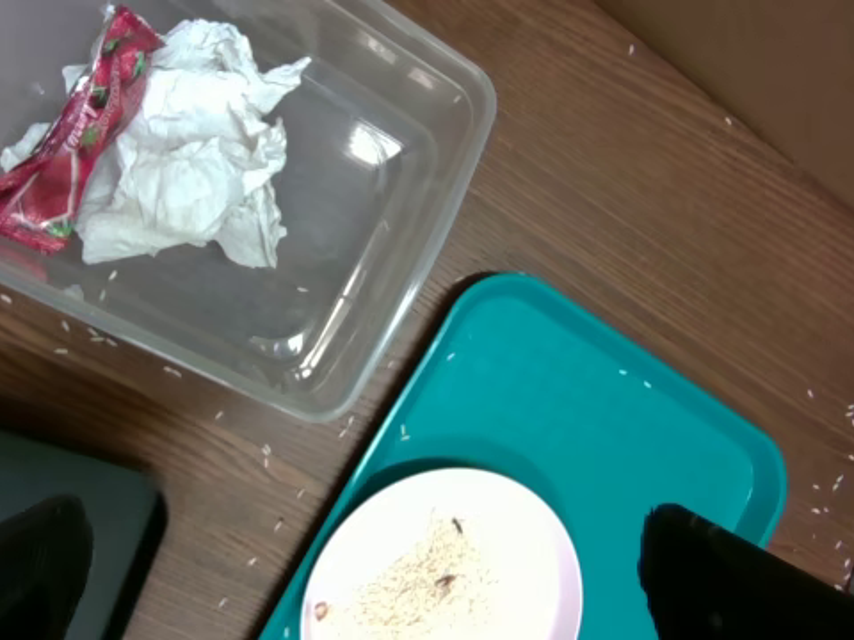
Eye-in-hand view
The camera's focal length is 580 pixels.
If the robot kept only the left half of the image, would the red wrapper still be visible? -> yes
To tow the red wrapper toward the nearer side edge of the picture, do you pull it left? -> yes
